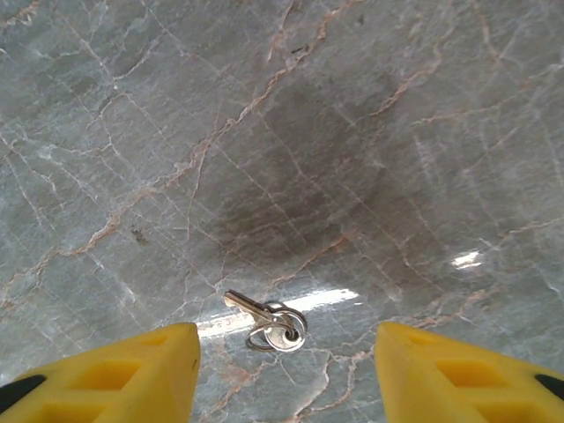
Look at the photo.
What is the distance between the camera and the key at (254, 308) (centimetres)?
11.7 centimetres
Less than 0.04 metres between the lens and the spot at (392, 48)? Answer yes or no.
No
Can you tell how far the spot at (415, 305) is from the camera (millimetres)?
108 millimetres
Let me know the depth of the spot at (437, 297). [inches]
4.2 inches
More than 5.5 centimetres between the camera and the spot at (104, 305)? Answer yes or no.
Yes
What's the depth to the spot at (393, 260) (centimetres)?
10.5 centimetres
